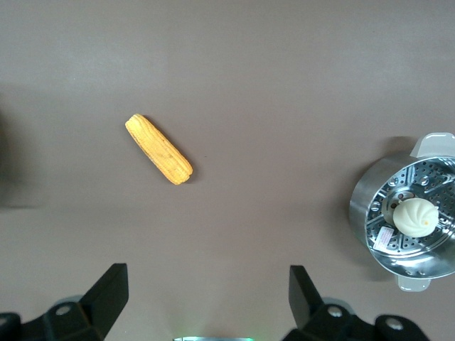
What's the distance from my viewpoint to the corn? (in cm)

about 50.5 cm

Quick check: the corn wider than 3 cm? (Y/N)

Y

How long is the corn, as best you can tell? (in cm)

about 15.3 cm

